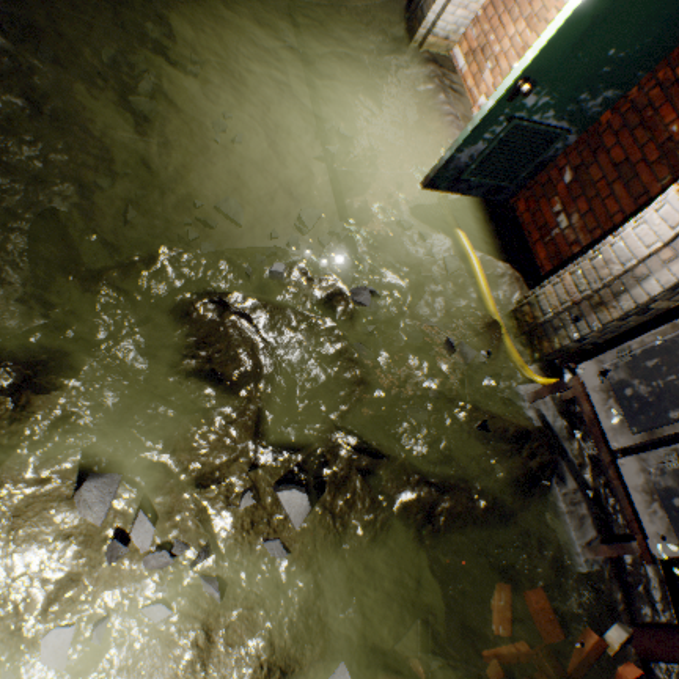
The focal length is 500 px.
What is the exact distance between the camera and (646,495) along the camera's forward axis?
325 centimetres

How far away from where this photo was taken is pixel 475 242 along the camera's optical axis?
4.77 meters

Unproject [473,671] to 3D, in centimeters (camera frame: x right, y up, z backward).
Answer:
(82, -209, -324)

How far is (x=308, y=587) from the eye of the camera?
9.12 feet

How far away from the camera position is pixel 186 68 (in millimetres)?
4659

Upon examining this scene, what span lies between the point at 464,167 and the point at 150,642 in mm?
4139

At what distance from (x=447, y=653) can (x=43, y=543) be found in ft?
8.28

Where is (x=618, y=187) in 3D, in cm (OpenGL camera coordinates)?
(210, 116, -420)

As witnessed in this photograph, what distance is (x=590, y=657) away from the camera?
11.1 ft

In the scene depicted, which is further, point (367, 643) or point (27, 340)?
point (367, 643)

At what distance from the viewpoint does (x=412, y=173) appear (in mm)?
5074

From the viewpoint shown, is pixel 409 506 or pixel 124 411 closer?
pixel 124 411

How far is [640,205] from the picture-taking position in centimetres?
405

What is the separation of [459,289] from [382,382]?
53.5 inches

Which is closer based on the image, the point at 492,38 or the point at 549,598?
the point at 549,598

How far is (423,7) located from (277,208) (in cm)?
293

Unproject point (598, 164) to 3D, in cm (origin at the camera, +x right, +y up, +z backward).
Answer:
(203, 139, -435)

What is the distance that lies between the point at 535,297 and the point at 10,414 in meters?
3.76

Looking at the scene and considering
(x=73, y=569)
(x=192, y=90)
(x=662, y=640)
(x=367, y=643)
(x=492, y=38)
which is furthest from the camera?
(x=492, y=38)

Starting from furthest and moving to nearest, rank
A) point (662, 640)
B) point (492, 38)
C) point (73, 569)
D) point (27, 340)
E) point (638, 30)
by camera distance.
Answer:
1. point (492, 38)
2. point (638, 30)
3. point (662, 640)
4. point (27, 340)
5. point (73, 569)

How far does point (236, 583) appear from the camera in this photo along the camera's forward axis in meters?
2.60

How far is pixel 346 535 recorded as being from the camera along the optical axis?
9.71 feet

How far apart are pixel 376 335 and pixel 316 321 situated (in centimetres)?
67
